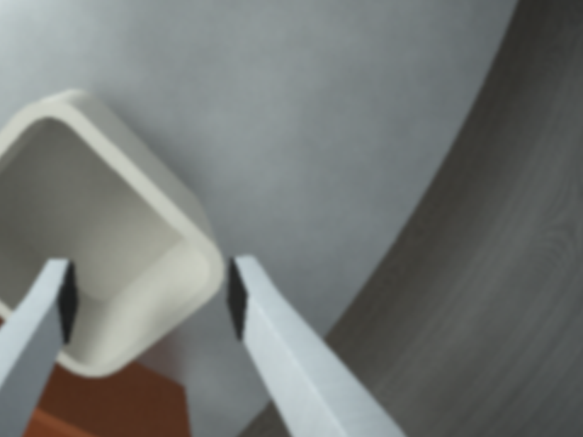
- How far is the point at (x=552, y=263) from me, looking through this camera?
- ~344 millimetres
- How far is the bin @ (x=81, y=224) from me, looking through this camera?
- ~190 millimetres
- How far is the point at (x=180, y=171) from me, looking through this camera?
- ~201 millimetres
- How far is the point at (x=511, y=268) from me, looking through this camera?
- ~382 millimetres
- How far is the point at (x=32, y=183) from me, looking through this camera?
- ~175 millimetres
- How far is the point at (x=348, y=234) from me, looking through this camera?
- ~245 millimetres
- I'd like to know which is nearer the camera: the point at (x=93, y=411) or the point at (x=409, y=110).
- the point at (x=93, y=411)
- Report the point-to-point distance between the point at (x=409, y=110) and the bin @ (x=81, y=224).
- ~186 millimetres
